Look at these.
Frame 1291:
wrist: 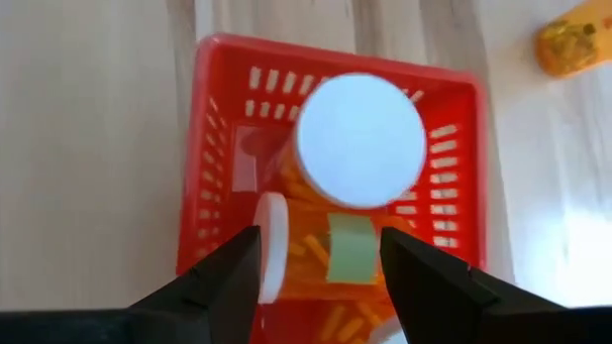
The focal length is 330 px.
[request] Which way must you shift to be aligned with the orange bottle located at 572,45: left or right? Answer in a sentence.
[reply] Aligning the TCP with the orange bottle located at 572,45 requires a shift to the right.
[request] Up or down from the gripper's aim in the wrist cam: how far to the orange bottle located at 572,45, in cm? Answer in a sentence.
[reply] For the arm to point straight at the orange bottle located at 572,45, its up/down shift in the gripper's own frame is 6 cm up.
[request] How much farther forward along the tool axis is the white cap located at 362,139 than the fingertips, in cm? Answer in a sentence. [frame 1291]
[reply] Depth-wise, along the approach, the white cap located at 362,139 lies in front of the fingers by 1 cm.
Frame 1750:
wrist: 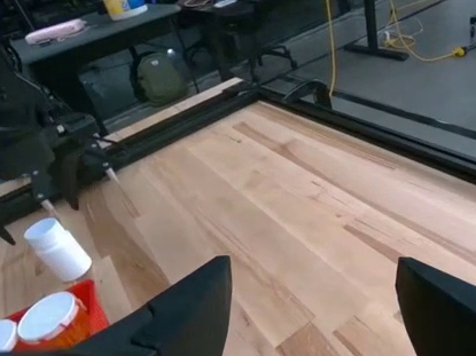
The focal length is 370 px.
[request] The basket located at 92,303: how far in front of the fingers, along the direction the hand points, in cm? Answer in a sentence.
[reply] Along where the gripper points, the separation between its tips and the basket located at 92,303 is 17 cm.
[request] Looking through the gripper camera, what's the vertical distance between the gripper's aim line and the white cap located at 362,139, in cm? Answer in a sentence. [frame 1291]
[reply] In the gripper frame, the vertical correction needed to align with the white cap located at 362,139 is 3 cm up.
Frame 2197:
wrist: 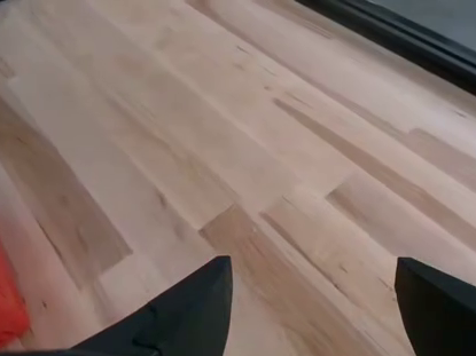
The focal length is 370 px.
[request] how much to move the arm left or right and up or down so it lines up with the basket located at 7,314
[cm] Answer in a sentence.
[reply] Along its own axes, the gripper should go toward the basket located at 7,314 by 17 cm to the left and 8 cm down.
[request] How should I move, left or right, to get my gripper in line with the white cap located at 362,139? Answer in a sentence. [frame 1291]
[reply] Measured against the claw, the white cap located at 362,139 lies right.
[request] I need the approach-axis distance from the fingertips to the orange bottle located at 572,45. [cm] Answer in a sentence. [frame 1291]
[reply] Looking down the gripper's axis, the fingertips are behind the orange bottle located at 572,45 by 12 cm.
